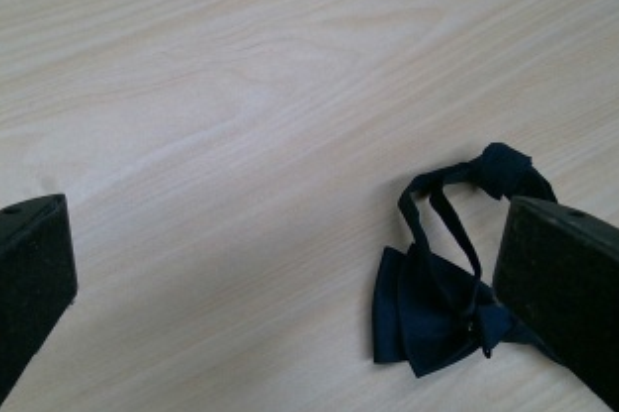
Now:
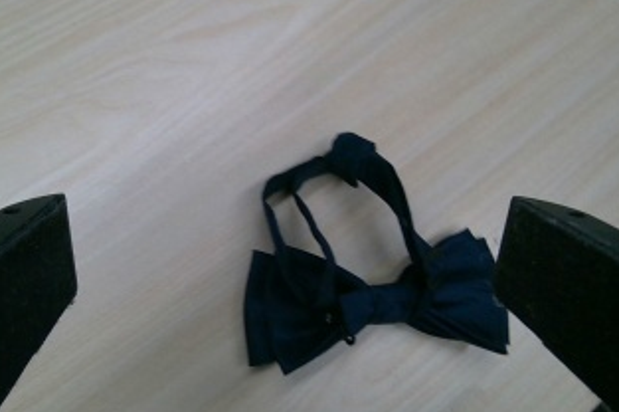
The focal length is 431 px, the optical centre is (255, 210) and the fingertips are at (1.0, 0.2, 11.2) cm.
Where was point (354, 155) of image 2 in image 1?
[507, 167]
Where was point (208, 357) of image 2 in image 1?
[331, 347]
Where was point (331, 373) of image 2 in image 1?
[451, 383]
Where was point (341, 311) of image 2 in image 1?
[479, 322]
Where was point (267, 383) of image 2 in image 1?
[388, 383]
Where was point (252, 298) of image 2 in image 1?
[381, 294]
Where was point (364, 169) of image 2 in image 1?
[517, 182]
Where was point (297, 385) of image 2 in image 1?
[417, 390]
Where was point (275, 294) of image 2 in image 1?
[409, 293]
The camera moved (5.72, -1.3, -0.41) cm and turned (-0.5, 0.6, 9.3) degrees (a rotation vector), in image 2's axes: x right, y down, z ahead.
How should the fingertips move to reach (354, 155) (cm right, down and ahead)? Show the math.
In image 1: (507, 167)
Lens distortion: small
Without the rotation = (507, 167) rotated by (0.5, -0.6, -9.3) degrees = (491, 124)
Parallax in x = 491 − 354 = 137 px
Pixels from centre = 491 − 255 = 236 px
Depth = (focal length × move right − pixels from centre × move ahead) ÷ parallax = (431 × 5.72 − 236 × (-0.41)) ÷ 137 = (2465.32 − (-96.76)) ÷ 137 = 2562.08 ÷ 137 = 18.7 cm
Right of the camera = (x − centre x) × depth ÷ focal length = (354 − 255) × 18.7 ÷ 431 = 4.3 cm
Down from the camera = (y − centre y) × depth ÷ focal length = (155 − 210) × 18.7 ÷ 431 = -2.4 cm
From the fingertips = (right, down, depth) − fingertips = (4.3, -2.4, 18.7) − (1.0, 0.2, 11.2) = (3.3, -2.6, 7.5) cm
If I closed now, would that point be between the fingertips? no
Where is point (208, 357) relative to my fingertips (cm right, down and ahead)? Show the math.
In image 1: (331, 347)
Lens distortion: small
Without the rotation = (331, 347) rotated by (0.5, -0.6, -9.3) degrees = (347, 329)
Parallax in x = 347 − 208 = 139 px
Pixels from centre = 347 − 255 = 92 px
Depth = (focal length × move right − pixels from centre × move ahead) ÷ parallax = (431 × 5.72 − 92 × (-0.41)) ÷ 139 = (2465.32 − (-37.72)) ÷ 139 = 2503.04 ÷ 139 = 18.0 cm
Right of the camera = (x − centre x) × depth ÷ focal length = (208 − 255) × 18.0 ÷ 431 = -2.0 cm
Down from the camera = (y − centre y) × depth ÷ focal length = (357 − 210) × 18.0 ÷ 431 = 6.1 cm
From the fingertips = (right, down, depth) − fingertips = (-2.0, 6.1, 18.0) − (1.0, 0.2, 11.2) = (-3.0, 5.9, 6.8) cm
If I closed now, would that point be between the fingertips? no
